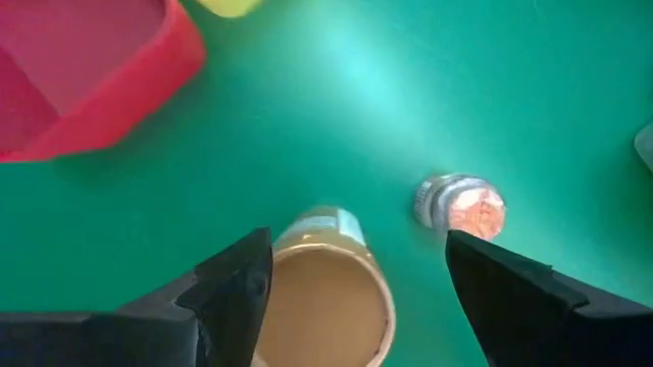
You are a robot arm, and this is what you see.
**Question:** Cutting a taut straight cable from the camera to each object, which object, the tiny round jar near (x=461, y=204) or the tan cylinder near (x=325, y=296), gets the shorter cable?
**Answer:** the tan cylinder

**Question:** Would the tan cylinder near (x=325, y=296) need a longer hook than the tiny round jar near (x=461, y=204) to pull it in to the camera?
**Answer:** no

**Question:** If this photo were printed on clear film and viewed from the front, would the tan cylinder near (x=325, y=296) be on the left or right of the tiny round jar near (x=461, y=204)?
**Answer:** left

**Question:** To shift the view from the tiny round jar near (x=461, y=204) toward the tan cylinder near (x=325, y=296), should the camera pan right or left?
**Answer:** left

